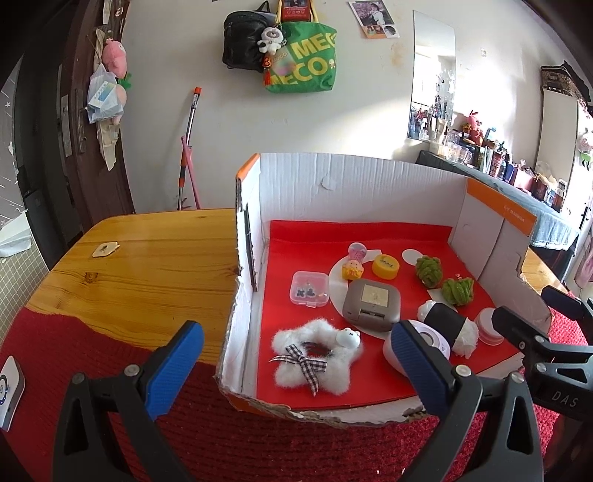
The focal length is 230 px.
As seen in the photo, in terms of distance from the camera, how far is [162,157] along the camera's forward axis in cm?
89.6

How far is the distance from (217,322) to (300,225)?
0.470ft

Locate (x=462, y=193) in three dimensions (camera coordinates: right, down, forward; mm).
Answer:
(214, -81, 232)

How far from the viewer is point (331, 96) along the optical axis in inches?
33.19

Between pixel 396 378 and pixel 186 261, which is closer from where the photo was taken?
pixel 396 378

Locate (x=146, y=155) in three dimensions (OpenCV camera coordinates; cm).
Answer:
(-73.7, -49.2, 85.9)

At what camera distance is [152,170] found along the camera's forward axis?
3.013 feet

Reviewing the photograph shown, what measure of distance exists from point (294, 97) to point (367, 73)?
37.2cm

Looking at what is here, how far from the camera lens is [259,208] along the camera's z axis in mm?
247

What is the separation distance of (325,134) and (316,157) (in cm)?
85.3

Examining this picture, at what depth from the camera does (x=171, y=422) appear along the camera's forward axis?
0.103 m

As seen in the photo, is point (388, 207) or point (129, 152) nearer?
point (388, 207)

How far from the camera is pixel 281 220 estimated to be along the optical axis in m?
0.261

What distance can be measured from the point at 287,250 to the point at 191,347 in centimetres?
17.8

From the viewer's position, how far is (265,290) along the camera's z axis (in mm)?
205

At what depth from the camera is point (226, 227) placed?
12.63 inches

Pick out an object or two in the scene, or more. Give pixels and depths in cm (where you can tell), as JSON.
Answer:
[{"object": "yellow round lid", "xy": [386, 266], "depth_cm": 22.0}, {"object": "fluffy white star clip", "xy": [315, 356]}, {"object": "red knitted mat", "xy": [230, 441], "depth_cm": 10.1}, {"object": "clear plastic case", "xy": [310, 290]}, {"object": "red liner", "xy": [297, 245], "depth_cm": 26.5}, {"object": "grey-brown square case", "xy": [373, 304], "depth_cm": 17.0}]

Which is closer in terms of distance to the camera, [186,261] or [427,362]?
[427,362]
